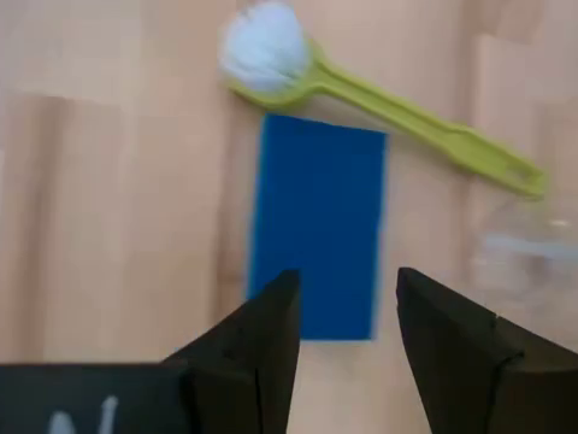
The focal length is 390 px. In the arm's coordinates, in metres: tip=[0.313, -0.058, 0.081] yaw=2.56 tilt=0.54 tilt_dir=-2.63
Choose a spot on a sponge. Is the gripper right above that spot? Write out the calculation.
Sponge: pixel (319, 223)
Spot straight below the gripper: (290, 280)
Error right in the image ≈ 0.011 m
Error up in the image ≈ 0.027 m
Image right, in the arm's axes = (cos(yaw), sin(yaw)) = (cos(2.56), sin(2.56)) = (-0.836, 0.549)
Image up, in the arm's axes = (-sin(yaw), cos(yaw)) = (-0.549, -0.836)
Move = error right · image right + error up · image up = 0.011 · (-0.836, 0.549) + 0.027 · (-0.549, -0.836) = (-0.024, -0.017) m
Target = tip + move = (0.313, -0.058) + (-0.024, -0.017) = (0.289, -0.075) m
Length of the move = √((-0.024)² + (-0.017)²) = 0.029 m
Lined up (within 0.02 m)? 0.029 ≥ 0.02, so no
